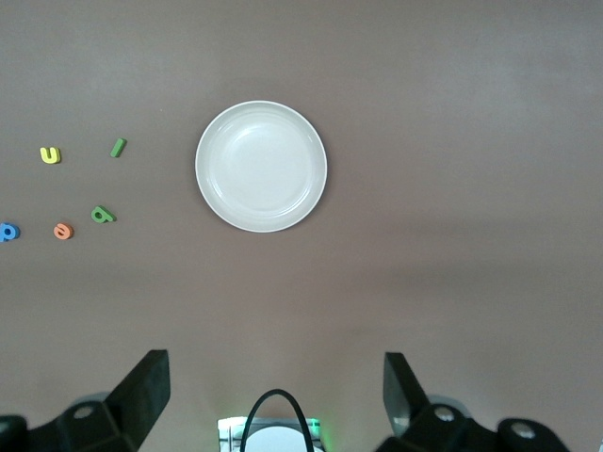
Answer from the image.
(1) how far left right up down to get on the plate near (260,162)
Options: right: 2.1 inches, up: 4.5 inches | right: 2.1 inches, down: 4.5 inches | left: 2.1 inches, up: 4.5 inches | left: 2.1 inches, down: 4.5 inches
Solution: left: 2.1 inches, up: 4.5 inches
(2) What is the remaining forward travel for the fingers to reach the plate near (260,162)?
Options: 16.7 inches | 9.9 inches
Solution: 16.7 inches
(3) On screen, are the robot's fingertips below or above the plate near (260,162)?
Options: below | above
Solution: below
